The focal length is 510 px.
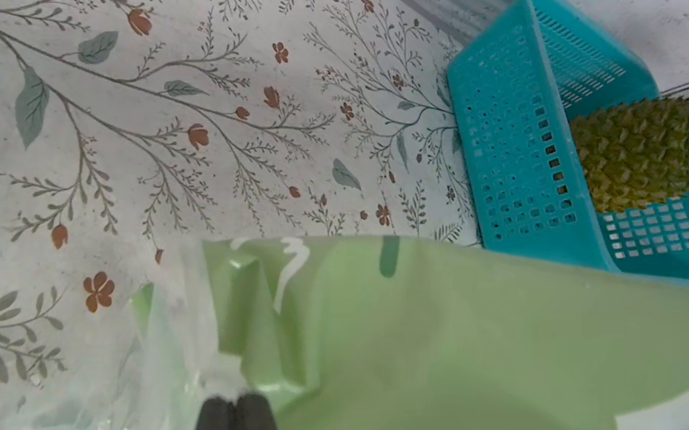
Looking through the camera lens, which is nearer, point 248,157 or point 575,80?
point 248,157

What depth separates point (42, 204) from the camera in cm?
22.5

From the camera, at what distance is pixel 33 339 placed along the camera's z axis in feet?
0.700

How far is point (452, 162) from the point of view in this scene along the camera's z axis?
503 millimetres

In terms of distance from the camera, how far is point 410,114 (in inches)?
18.56

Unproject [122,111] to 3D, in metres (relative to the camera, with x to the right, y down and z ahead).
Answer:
(-0.125, -0.054, 0.264)

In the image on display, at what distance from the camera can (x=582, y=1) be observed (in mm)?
598

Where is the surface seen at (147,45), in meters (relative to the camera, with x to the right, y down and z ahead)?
(-0.121, -0.096, 0.284)

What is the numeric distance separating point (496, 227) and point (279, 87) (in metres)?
0.250

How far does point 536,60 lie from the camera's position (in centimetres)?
46.4

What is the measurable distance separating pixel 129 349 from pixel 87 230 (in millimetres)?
58

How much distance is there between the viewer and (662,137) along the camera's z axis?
59.4 cm

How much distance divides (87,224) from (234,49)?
0.156 m

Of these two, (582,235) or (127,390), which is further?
(582,235)

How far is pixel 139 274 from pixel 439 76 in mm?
379

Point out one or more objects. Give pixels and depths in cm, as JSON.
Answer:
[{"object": "teal perforated plastic basket", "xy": [519, 147], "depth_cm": 48.0}]

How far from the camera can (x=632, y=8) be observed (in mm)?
613

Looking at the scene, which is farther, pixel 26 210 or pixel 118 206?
pixel 118 206
